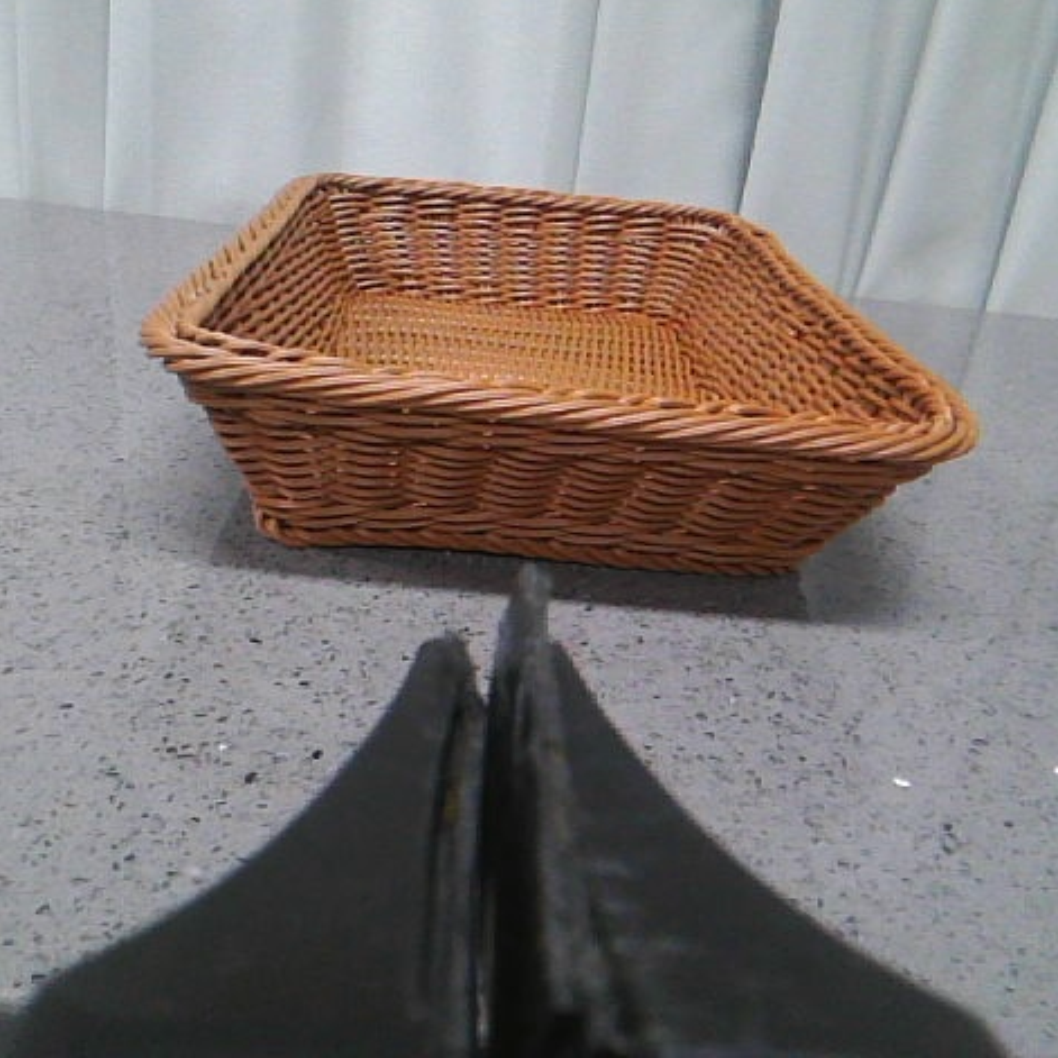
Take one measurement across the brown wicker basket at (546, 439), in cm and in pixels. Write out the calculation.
Physical size ≈ 23.9 cm
Edges: (143, 348), (964, 403)
Size in pixels = √((964 - 143)² + (403 - 348)²) = 823 px
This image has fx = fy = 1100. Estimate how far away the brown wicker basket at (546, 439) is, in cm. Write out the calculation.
Depth = focal length · physical size / size in pixels = 1100 · 23.9 / 823 = 31.9 cm
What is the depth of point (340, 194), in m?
0.587
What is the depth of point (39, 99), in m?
0.733
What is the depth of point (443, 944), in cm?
6.4
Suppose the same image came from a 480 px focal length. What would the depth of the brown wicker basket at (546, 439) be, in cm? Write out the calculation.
Depth = focal length · physical size / size in pixels = 480 · 23.9 / 823 = 13.9 cm
